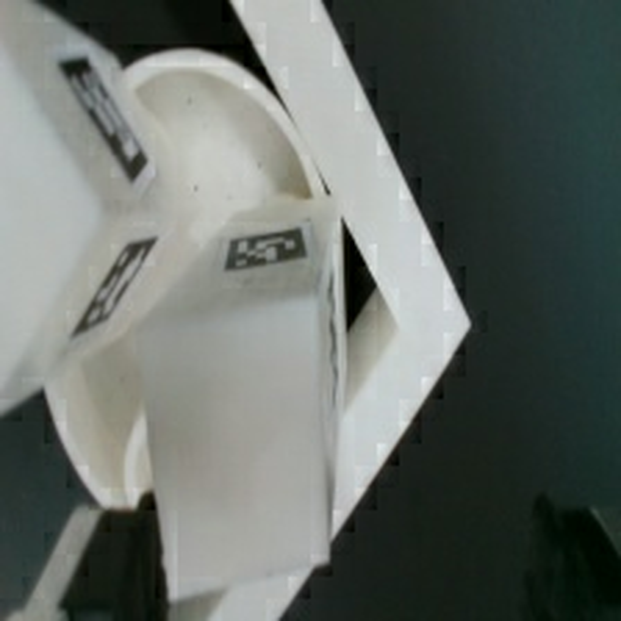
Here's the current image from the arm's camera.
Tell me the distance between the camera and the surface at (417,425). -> 20.3 cm.
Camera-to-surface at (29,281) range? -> 7.9 cm.
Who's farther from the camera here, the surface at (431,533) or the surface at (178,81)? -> The surface at (431,533).
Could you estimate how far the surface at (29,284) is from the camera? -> 7.9 cm.
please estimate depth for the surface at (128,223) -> 9.2 cm.
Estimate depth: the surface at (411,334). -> 16.1 cm.
